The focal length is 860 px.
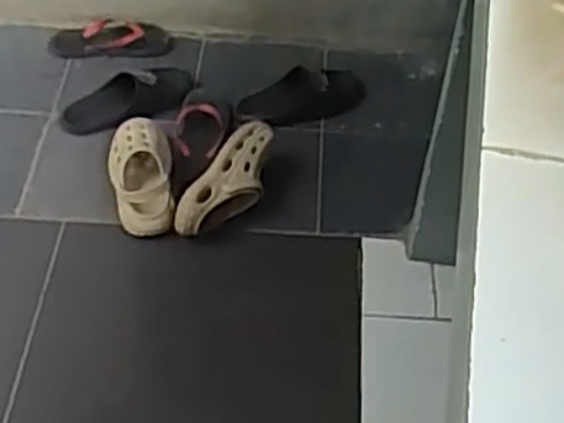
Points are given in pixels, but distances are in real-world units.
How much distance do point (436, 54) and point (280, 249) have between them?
69.5 cm

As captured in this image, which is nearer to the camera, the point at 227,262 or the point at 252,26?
the point at 227,262

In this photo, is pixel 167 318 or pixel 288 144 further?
pixel 288 144

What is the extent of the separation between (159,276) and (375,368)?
46.7cm

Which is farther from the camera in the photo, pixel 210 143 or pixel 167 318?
pixel 210 143

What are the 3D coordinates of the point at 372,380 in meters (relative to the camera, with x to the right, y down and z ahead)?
(0.166, 0.310, 1.571)

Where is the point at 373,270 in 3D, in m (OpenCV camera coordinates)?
(0.183, 0.118, 1.711)

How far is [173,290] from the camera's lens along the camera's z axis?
5.644ft

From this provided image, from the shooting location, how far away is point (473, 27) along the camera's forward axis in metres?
1.243

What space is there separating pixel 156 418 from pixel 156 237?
1.148 feet

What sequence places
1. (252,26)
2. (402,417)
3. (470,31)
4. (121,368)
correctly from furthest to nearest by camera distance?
(252,26)
(121,368)
(402,417)
(470,31)

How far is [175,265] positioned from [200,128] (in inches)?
14.26

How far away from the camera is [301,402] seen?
5.193ft

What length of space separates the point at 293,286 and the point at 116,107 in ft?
2.009

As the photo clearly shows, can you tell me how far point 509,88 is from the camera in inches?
32.40

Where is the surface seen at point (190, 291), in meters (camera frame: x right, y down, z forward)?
(-0.176, 0.157, 1.709)

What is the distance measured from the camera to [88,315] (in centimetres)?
173.2

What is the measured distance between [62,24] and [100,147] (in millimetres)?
396

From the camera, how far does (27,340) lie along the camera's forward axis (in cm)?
173.2

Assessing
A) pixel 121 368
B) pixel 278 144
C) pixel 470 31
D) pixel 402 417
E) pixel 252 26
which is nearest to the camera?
pixel 470 31

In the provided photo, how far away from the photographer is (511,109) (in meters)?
0.798

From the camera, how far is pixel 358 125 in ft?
6.557

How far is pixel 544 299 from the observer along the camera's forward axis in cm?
68.2
